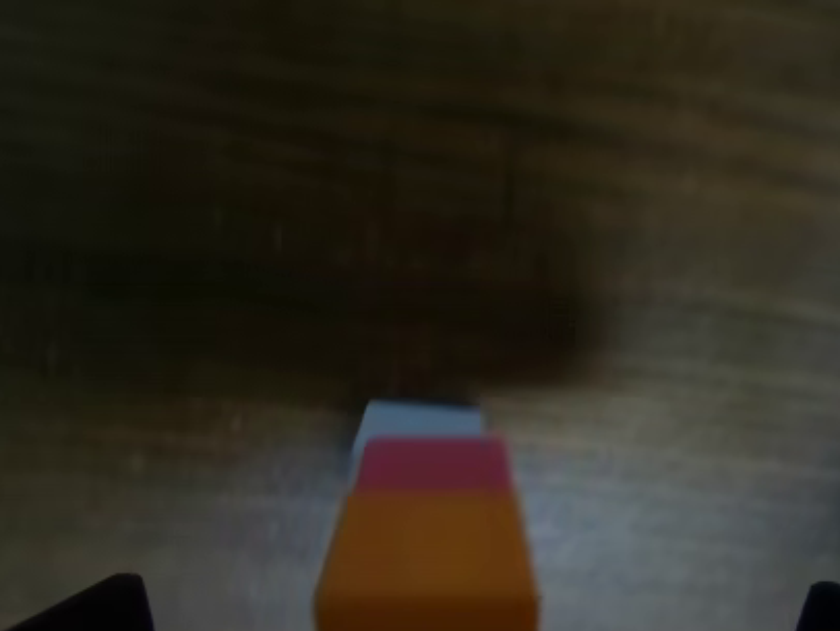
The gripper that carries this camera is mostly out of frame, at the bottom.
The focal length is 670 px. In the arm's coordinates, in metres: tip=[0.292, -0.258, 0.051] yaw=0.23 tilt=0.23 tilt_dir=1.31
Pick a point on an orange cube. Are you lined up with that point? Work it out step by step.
Orange cube: pixel (427, 619)
Spot straight below the gripper: (466, 622)
Offset right in the image ≈ -0.006 m
Offset up in the image ≈ 0.012 m
Image right, in the arm's axes = (cos(yaw), sin(yaw)) = (cos(0.23), sin(0.23)) = (0.974, 0.228)
Image up, in the arm's axes = (-sin(yaw), cos(yaw)) = (-0.228, 0.974)
Move = offset right * image right + offset up * image up = -0.006 * (0.974, 0.228) + 0.012 * (-0.228, 0.974) = (-0.009, 0.010) m
New position = tip + move = (0.292, -0.258) + (-0.009, 0.010) = (0.283, -0.248) m
Length of the move = sqrt((-0.009)^2 + 0.010^2) = 0.013 m
Lined up (within 0.02 m)? 0.013 < 0.02, so yes
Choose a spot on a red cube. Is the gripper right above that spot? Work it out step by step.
Red cube: pixel (433, 466)
Spot straight below the gripper: (466, 622)
Offset right in the image ≈ -0.004 m
Offset up in the image ≈ 0.017 m
Image right, in the arm's axes = (cos(yaw), sin(yaw)) = (cos(0.23), sin(0.23)) = (0.974, 0.228)
Image up, in the arm's axes = (-sin(yaw), cos(yaw)) = (-0.228, 0.974)
Move = offset right * image right + offset up * image up = -0.004 * (0.974, 0.228) + 0.017 * (-0.228, 0.974) = (-0.008, 0.016) m
New position = tip + move = (0.292, -0.258) + (-0.008, 0.016) = (0.284, -0.242) m
Length of the move = sqrt((-0.008)^2 + 0.016^2) = 0.018 m
Lined up (within 0.02 m)? 0.018 < 0.02, so yes
